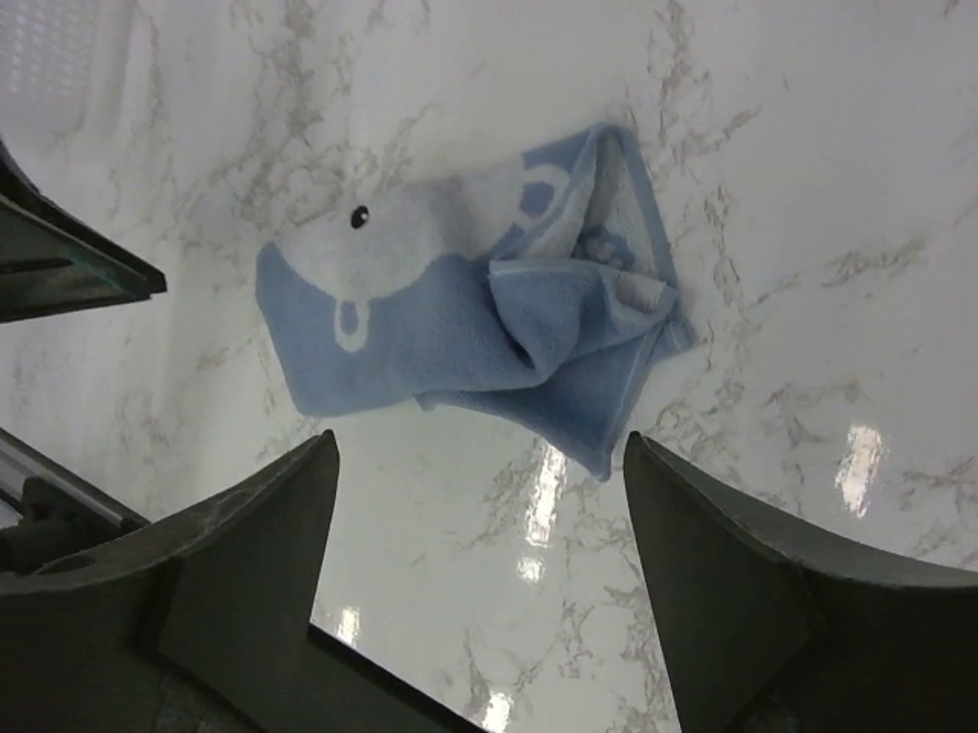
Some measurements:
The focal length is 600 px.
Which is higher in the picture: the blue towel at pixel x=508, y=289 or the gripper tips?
The blue towel at pixel x=508, y=289.

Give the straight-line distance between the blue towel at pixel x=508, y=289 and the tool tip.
Roughly 147 millimeters.

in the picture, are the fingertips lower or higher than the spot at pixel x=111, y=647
Higher.

